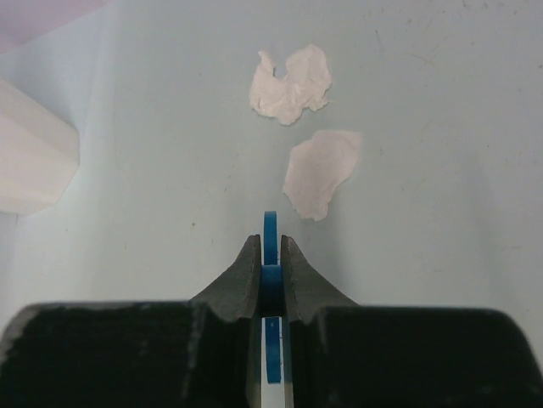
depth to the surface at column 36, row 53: 63.9 centimeters
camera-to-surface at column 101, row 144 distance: 49.8 centimeters
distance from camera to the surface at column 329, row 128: 36.4 centimeters
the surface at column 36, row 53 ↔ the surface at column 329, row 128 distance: 63.1 centimeters
